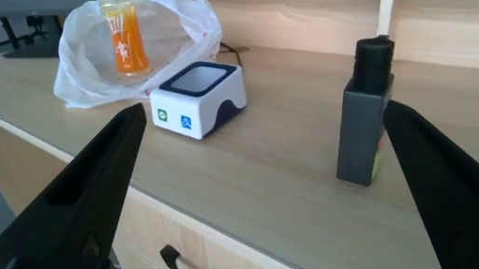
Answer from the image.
From the orange drink bottle at <120, 26> to the dark grey pump bottle at <366, 111> it is 52.4 cm.
In terms of distance to the camera, between the dark grey pump bottle at <366, 111> and the white scanner box the larger belongs to the white scanner box.
The physical width of the white scanner box comes out to 14.3 cm.
In this image, the depth of the orange drink bottle at <120, 26> is roughly 61.2 cm.
